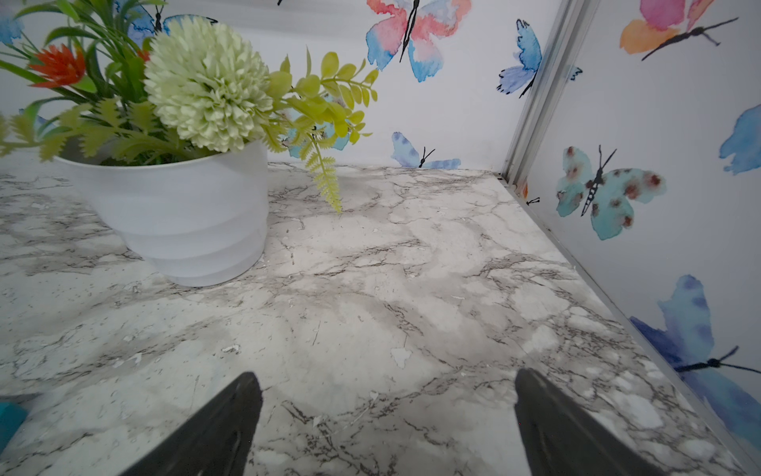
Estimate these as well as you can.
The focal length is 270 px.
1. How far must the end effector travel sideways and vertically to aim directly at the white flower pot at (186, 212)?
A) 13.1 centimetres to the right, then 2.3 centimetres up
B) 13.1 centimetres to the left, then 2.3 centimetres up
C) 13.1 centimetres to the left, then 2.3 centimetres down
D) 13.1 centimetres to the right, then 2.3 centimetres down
B) 13.1 centimetres to the left, then 2.3 centimetres up
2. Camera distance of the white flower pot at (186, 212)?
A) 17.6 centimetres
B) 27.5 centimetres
A) 17.6 centimetres
